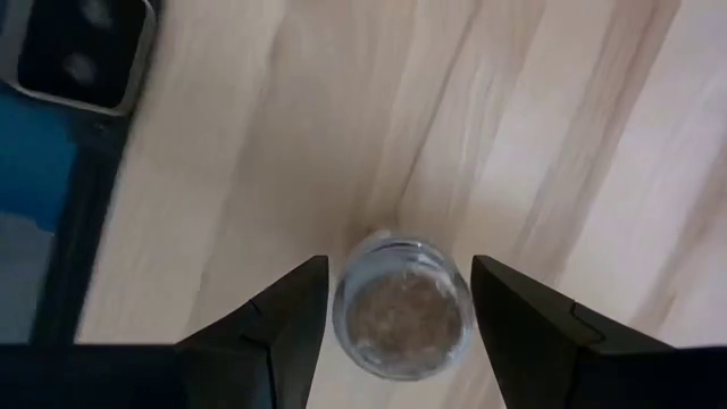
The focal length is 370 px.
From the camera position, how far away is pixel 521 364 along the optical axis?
78 millimetres

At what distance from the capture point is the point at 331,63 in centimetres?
14.1

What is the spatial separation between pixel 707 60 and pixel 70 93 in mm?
222

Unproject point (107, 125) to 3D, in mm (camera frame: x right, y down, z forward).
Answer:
(-102, -32, 145)

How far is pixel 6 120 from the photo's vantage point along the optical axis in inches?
5.77

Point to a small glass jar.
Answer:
(406,316)

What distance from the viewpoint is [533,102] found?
0.140 m

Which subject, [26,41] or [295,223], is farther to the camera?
[295,223]

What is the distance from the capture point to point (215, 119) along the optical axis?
0.474 ft

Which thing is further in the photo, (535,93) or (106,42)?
(535,93)

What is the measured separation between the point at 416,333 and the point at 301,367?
3.2cm

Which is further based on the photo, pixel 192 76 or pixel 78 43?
pixel 192 76

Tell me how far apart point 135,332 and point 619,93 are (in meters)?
0.219

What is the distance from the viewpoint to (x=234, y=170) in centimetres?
14.7

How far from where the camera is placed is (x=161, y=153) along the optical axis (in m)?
0.147

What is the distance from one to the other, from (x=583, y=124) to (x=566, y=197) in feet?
0.094

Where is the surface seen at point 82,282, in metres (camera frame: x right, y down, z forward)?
(-0.120, 0.033, 0.155)

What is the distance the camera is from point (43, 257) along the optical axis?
0.155 meters
